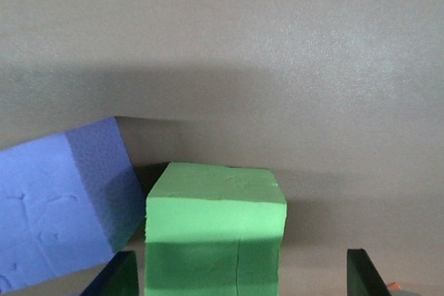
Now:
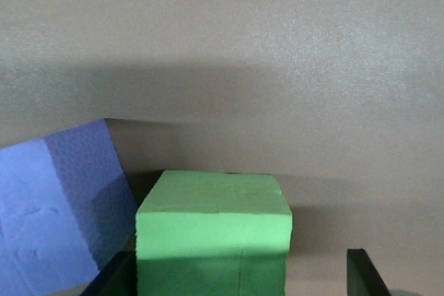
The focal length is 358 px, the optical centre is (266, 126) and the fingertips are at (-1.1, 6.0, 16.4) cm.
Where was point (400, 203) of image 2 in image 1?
[389, 195]
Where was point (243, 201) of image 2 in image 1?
[243, 191]
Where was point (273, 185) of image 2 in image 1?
[270, 178]
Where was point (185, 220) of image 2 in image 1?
[191, 206]
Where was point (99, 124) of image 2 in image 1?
[110, 122]
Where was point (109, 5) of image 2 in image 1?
[119, 12]
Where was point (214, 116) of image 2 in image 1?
[216, 114]
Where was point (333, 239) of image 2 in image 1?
[327, 229]
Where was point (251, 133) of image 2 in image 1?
[250, 130]
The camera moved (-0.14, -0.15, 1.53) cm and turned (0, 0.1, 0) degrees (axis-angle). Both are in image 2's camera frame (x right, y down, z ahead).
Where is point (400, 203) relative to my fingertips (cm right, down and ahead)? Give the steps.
In image 1: (389, 195)
Lens distortion: small
Corrected for the turn = (389, 195) rotated by (0, -0.1, 0) degrees = (388, 195)
Disparity in x = 388 - 400 = -12 px
Pixels from centre = 388 - 266 = 122 px
Depth = (focal length · move right - pixels from centre · move ahead) / disparity = (358 · (-0.14) - 122 · 1.53) / (-12) = (-50.12 - 186.66) / (-12) = -236.78 / (-12) = 19.7 cm
Right of the camera = (x - centre x) · depth / focal length = (400 - 266) · 19.7 / 358 = 7.4 cm
Down from the camera = (y - centre y) · depth / focal length = (203 - 126) · 19.7 / 358 = 4.2 cm
From the fingertips = (right, down, depth) - fingertips = (7.4, 4.2, 19.7) - (-1.1, 6.0, 16.4) = (8.5, -1.8, 3.3) cm
Would closing now pinch that exact spot? no
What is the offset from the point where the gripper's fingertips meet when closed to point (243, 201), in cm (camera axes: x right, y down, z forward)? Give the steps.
In image 1: (243, 191)
Lens distortion: small
Corrected for the turn = (243, 191) rotated by (0, -0.1, 0) degrees = (242, 191)
Disparity in y = 191 - 201 = -10 px
Pixels from centre = 191 - 126 = 65 px
Depth = (focal length · move down - pixels from centre · move ahead) / disparity = (358 · (-0.15) - 65 · 1.53) / (-10) = (-53.7 - 99.45) / (-10) = -153.15 / (-10) = 15.3 cm
Right of the camera = (x - centre x) · depth / focal length = (243 - 266) · 15.3 / 358 = -1.0 cm
Down from the camera = (y - centre y) · depth / focal length = (201 - 126) · 15.3 / 358 = 3.2 cm
From the fingertips = (right, down, depth) - fingertips = (-1.0, 3.2, 15.3) - (-1.1, 6.0, 16.4) = (0.1, -2.8, -1.1) cm
Would closing now pinch that exact spot? no
